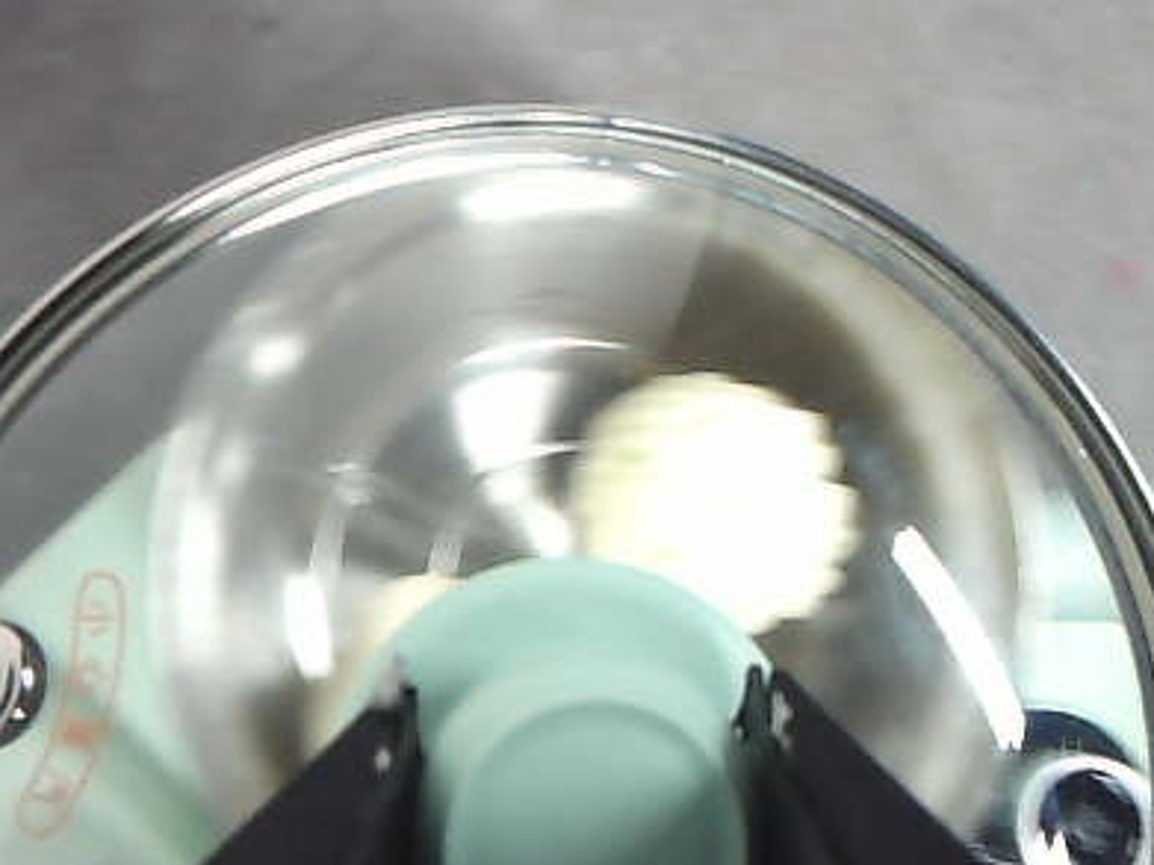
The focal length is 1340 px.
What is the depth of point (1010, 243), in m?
0.413
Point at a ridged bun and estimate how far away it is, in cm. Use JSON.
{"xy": [718, 482], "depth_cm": 18.4}
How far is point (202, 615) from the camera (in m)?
0.166
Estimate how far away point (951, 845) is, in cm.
9.0
